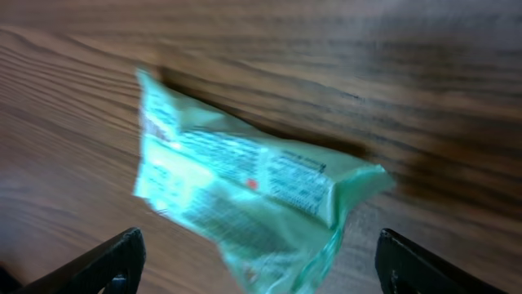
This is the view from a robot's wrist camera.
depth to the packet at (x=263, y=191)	11 cm
